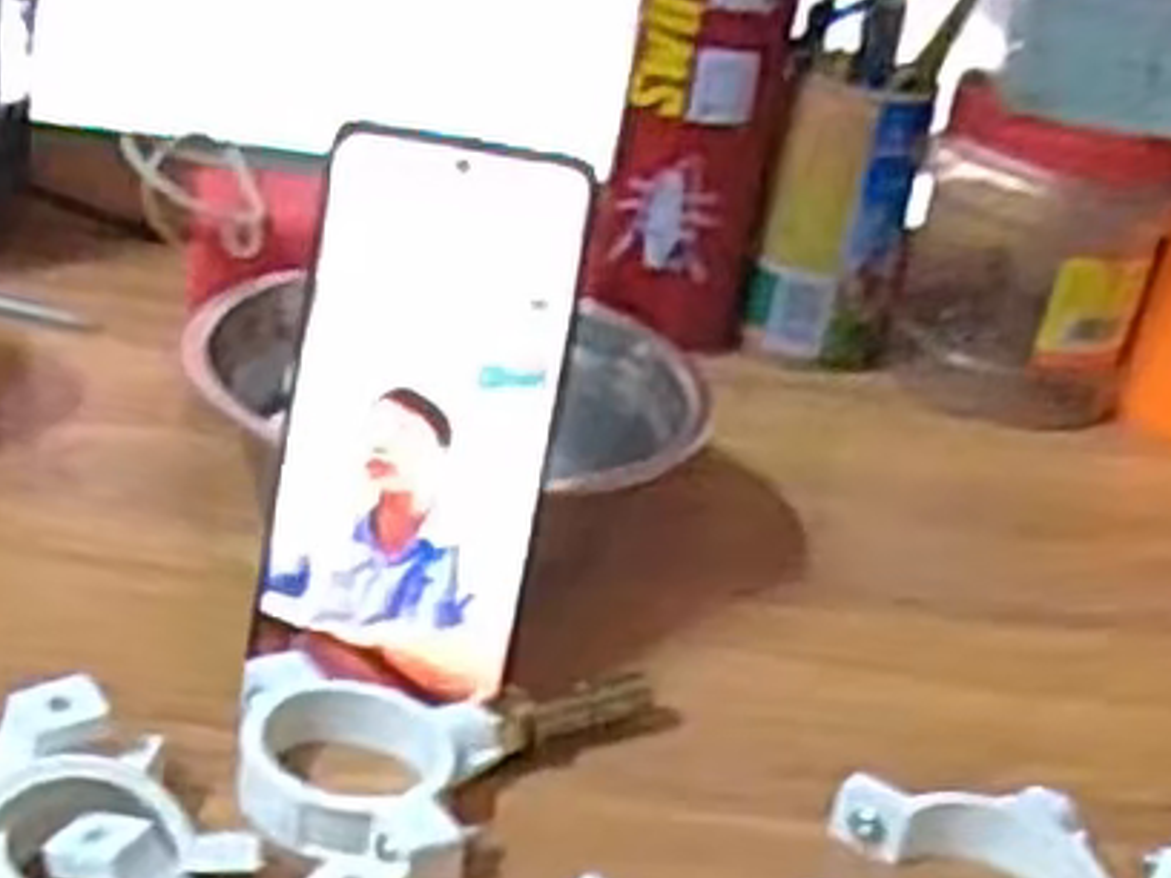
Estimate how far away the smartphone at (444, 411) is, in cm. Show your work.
Edge pixels: (473, 139), (371, 680)
True span across the view ~ 15.4 cm
Span in pixels = sqrt((473 - 371)**2 + (680 - 139)**2) = 551 px
Focal length ~ 1840 px
Depth = focal length * true span / span in pixels = 1840 * 15.4 / 551 = 51.4 cm
